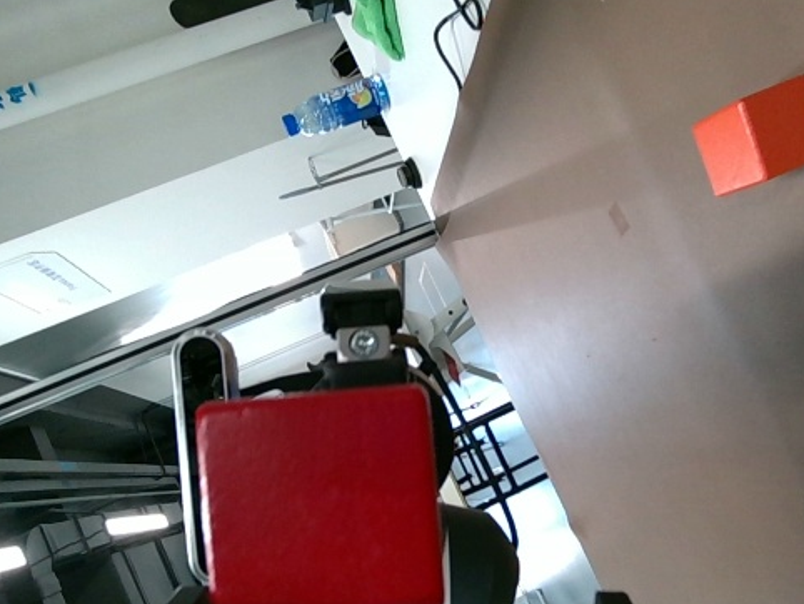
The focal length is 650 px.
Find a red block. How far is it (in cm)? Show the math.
Pixel: (769, 134)
Edge pixels: (746, 97), (777, 174)
Apparent size = sqrt((777 - 746)**2 + (174 - 97)**2) = 83 px
Actual size ~ 4.7 cm
Depth = focal length * actual size / apparent size = 650 * 4.7 / 83 = 36.8 cm
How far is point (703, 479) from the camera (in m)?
0.683
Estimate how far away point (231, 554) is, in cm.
14.3
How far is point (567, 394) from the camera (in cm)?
96.1
